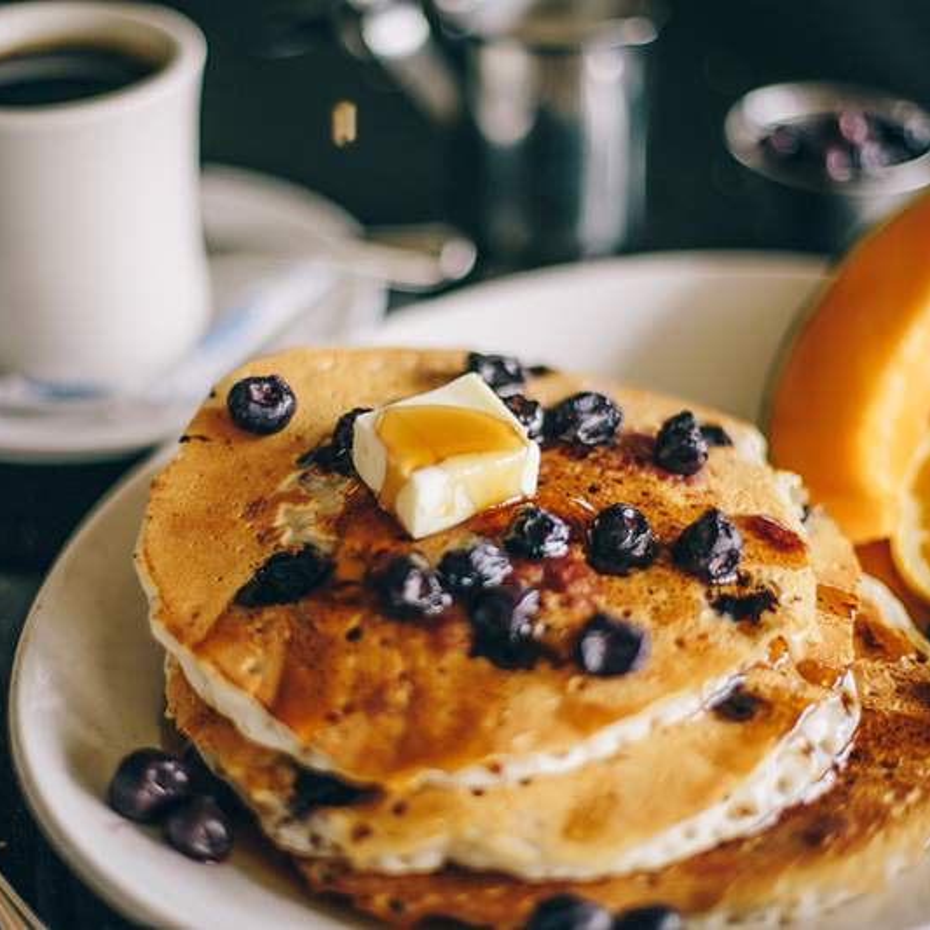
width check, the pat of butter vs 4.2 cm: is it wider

No.

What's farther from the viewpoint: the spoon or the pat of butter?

spoon

